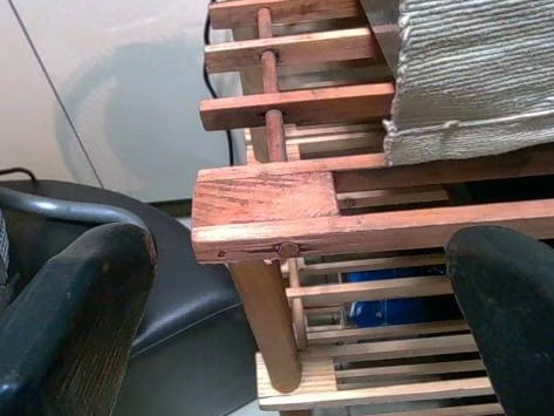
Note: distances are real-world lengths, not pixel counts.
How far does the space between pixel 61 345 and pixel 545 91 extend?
0.148 metres

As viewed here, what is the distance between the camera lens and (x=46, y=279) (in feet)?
0.227

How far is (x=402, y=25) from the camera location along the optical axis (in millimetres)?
124

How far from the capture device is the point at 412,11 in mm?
122

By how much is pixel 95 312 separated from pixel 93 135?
788mm

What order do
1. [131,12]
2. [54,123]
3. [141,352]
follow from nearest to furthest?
[141,352], [131,12], [54,123]

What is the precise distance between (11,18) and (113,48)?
0.135 meters

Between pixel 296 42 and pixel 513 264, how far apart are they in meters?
0.203

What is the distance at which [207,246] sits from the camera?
0.179 metres

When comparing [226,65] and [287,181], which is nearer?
[287,181]

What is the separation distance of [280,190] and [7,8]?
617 mm

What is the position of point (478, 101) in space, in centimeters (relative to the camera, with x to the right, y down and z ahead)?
(6.1, -3.2, 14.5)

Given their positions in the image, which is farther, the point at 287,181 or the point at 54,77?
the point at 54,77

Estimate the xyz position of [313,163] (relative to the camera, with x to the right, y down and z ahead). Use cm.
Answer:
(1.4, -1.8, 19.3)

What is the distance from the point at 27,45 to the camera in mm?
661

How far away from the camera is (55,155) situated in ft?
2.718

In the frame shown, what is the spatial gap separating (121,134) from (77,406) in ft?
2.543

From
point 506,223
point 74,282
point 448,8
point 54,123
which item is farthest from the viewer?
point 54,123

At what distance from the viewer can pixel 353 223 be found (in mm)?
178

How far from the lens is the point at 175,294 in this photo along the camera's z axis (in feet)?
1.738

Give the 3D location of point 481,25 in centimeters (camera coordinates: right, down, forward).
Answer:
(5.4, -4.8, 12.6)

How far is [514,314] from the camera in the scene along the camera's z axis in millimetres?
77
